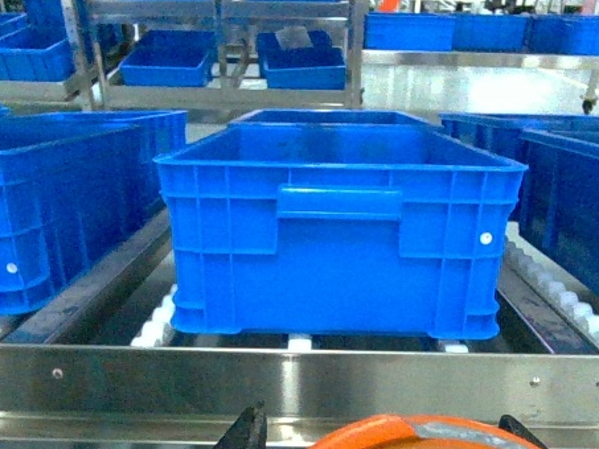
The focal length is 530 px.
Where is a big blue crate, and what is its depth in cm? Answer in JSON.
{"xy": [320, 230], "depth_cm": 45.9}
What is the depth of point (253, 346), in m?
0.541
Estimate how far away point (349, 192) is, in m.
0.434
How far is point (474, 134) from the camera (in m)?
1.024
